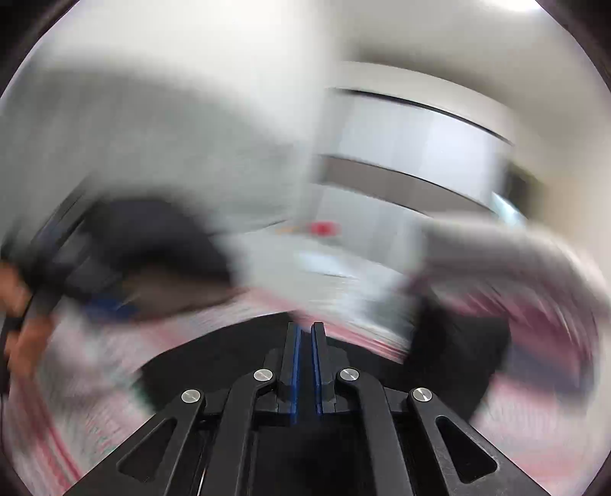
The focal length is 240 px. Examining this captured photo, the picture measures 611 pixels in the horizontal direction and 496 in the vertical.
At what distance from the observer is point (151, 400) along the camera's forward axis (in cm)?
19.3

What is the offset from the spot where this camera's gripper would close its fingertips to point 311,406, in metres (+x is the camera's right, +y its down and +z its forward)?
(0.004, 0.132, 0.110)

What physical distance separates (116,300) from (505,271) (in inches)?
34.32

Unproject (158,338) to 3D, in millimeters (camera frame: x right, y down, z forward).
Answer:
(-224, 113, 290)

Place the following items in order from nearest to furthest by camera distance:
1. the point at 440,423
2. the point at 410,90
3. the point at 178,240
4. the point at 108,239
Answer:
1. the point at 440,423
2. the point at 108,239
3. the point at 178,240
4. the point at 410,90

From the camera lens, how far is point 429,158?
1.544m

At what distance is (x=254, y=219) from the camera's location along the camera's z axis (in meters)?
1.181

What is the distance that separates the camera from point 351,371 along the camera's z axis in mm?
78

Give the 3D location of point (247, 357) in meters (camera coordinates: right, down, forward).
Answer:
(-0.083, 0.132, 0.305)

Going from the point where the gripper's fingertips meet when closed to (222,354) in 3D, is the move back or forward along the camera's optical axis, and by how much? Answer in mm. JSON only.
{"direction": "forward", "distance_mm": 168}

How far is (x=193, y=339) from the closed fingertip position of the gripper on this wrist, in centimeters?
26.1

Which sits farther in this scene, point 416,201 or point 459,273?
point 416,201

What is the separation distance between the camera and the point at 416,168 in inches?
63.42

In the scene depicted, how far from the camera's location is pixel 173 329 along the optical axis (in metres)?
0.320

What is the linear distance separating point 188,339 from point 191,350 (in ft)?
0.101

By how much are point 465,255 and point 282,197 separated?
107.9cm

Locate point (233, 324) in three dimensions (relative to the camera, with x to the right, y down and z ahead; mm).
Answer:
(-124, 103, 379)

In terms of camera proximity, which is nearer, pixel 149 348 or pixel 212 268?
pixel 149 348

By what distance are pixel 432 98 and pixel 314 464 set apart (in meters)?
2.196

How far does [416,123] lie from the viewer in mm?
1491

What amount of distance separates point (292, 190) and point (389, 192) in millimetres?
809

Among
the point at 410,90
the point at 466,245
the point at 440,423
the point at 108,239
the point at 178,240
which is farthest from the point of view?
the point at 410,90

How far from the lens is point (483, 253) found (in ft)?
1.630

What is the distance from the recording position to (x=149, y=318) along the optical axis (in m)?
0.318

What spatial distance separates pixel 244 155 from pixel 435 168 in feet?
4.759

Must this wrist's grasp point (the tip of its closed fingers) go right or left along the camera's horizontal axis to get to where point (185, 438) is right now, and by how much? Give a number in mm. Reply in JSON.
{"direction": "left", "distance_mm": 34}

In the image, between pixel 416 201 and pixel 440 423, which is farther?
pixel 416 201
